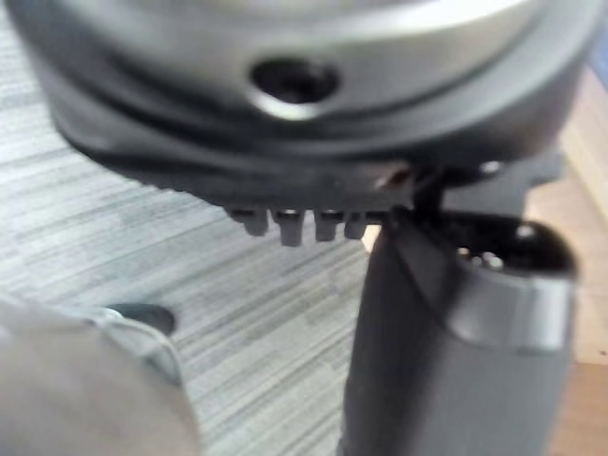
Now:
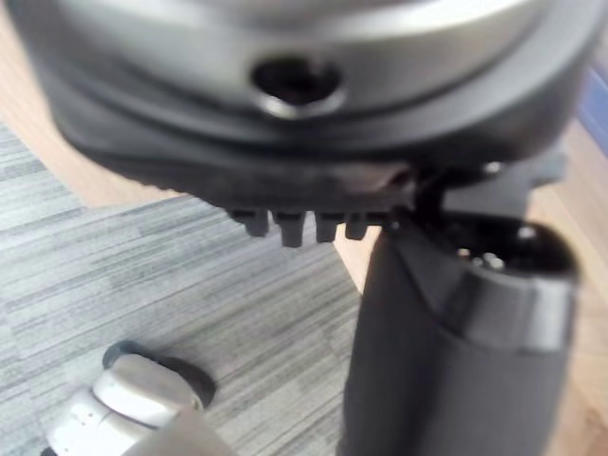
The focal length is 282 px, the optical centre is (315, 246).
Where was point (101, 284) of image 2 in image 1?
[112, 220]
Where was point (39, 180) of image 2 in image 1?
[39, 113]
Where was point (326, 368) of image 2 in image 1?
[331, 305]
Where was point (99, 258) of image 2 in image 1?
[108, 195]
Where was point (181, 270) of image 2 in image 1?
[192, 210]
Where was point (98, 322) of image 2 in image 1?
[112, 256]
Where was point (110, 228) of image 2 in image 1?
hidden
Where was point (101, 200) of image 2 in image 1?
hidden
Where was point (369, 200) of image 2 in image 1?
on the gripper
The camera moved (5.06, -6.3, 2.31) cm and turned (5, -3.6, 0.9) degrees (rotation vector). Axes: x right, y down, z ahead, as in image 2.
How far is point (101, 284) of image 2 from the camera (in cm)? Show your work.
Match in image 1: (112, 220)
Lens distortion: small
Without the rotation = (112, 220) rotated by (-5, 3.6, -0.9) degrees = (138, 248)
Parallax in x = 138 - 101 = 37 px
Pixels from centre = 138 - 315 = -177 px
Depth = (focal length * move right - pixels from centre * move ahead) / parallax = (282 * 5.06 - (-177) * 2.31) / 37 = (1426.92 - (-408.87)) / 37 = 1835.79 / 37 = 49.6 cm
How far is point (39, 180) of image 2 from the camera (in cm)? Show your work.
Match in image 1: (39, 113)
Lens distortion: small
Without the rotation = (39, 113) rotated by (-5, 3.6, -0.9) degrees = (78, 152)
Parallax in x = 78 - 39 = 39 px
Pixels from centre = 78 - 315 = -237 px
Depth = (focal length * move right - pixels from centre * move ahead) / parallax = (282 * 5.06 - (-237) * 2.31) / 39 = (1426.92 - (-547.47)) / 39 = 1974.39 / 39 = 50.6 cm
